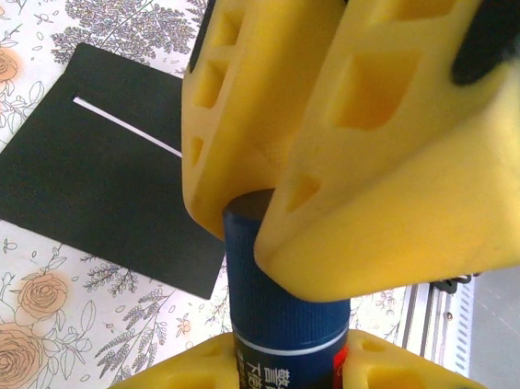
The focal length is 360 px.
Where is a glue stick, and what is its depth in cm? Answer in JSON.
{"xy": [285, 322], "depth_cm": 6.3}
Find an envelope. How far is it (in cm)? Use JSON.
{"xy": [97, 193], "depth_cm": 26.9}
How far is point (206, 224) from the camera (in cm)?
7.4
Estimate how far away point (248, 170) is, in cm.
7.4
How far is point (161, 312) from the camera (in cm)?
26.9
